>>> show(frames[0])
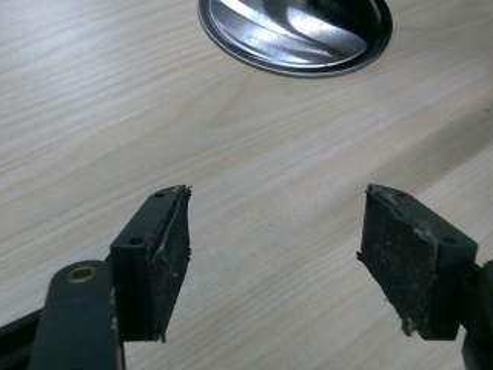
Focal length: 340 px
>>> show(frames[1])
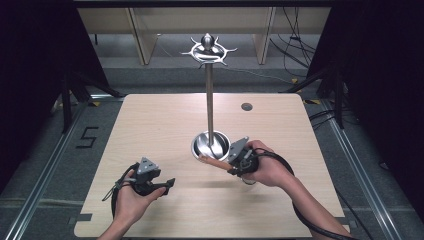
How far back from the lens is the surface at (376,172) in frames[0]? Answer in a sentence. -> The surface at (376,172) in frames[0] appears at a camera distance of 19.7 centimetres.
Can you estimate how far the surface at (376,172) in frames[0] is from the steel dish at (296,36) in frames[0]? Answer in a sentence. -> The actual distance between the steel dish at (296,36) in frames[0] and the surface at (376,172) in frames[0] is close to 11.9 centimetres.
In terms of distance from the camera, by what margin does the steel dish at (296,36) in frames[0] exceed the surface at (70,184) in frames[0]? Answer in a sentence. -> The depth of the steel dish at (296,36) in frames[0] minus the depth of the surface at (70,184) in frames[0] comes out to 6.8 centimetres.
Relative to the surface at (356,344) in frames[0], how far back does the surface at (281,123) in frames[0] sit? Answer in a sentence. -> Depth-wise, the surface at (281,123) in frames[0] exceeds the surface at (356,344) in frames[0] by 5.8 centimetres.
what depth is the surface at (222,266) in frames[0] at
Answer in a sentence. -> The surface at (222,266) in frames[0] lies at roughly 16.3 centimetres from the camera.
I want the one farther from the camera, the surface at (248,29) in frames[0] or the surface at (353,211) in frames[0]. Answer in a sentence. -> Of the two, the surface at (248,29) in frames[0] and the surface at (353,211) in frames[0], the farther is the surface at (248,29) in frames[0].
